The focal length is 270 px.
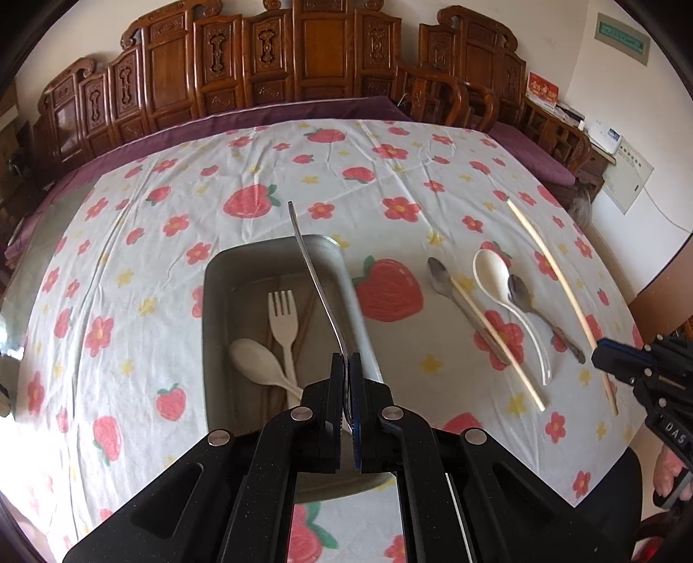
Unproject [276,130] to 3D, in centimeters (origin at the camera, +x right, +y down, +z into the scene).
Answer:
(-14.9, -35.4, 48.2)

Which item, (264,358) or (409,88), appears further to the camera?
(409,88)

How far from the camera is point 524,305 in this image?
26.7 centimetres

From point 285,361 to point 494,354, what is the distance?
20.5cm

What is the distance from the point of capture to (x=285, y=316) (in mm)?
234

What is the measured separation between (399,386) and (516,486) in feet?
0.581

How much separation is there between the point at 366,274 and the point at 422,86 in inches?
35.73

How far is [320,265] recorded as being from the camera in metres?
0.262

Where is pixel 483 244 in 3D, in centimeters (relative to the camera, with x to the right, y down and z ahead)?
(18.8, -6.9, 32.5)

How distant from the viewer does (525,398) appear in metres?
0.213

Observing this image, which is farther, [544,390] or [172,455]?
[544,390]

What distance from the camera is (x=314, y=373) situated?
22.1 centimetres

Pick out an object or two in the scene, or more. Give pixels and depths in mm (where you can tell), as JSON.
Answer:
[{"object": "cream spoon", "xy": [256, 355], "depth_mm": 211}, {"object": "silver utensil", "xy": [312, 269]}, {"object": "grey bin", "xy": [212, 277], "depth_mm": 216}, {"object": "white tablecloth", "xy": [130, 225], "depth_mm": 313}, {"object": "cream fork", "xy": [282, 321], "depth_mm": 233}]

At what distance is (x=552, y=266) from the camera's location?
1.046ft

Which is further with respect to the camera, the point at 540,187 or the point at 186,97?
the point at 186,97

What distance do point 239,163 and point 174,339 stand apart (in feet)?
1.078

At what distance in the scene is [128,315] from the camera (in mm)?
233

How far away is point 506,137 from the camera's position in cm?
86.1
